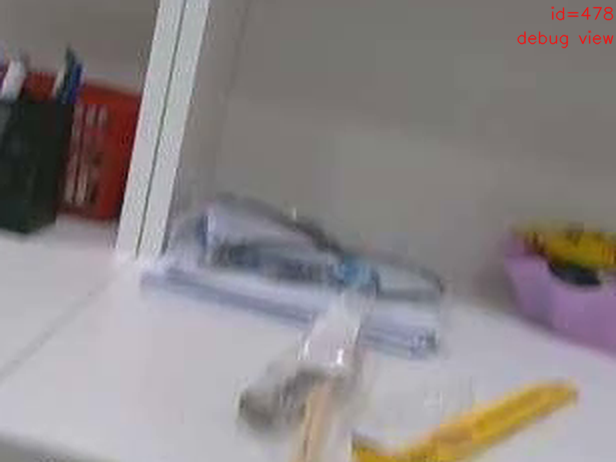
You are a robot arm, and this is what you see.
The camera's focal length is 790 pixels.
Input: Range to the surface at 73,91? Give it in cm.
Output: 64.8 centimetres, roughly.
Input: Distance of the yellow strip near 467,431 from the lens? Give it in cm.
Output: The depth is 43.9 centimetres.
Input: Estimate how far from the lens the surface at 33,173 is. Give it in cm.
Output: 60.6 centimetres or so.
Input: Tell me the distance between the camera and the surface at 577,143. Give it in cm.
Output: 85.9 centimetres.
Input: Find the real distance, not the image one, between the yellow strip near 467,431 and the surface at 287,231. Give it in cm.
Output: Just about 27.5 centimetres.
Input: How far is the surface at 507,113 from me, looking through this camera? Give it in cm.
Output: Somewhere near 85.5 centimetres.
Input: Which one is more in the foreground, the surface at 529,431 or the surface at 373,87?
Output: The surface at 529,431, by the look of it.
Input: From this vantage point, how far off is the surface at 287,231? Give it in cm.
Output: Around 66.8 centimetres.
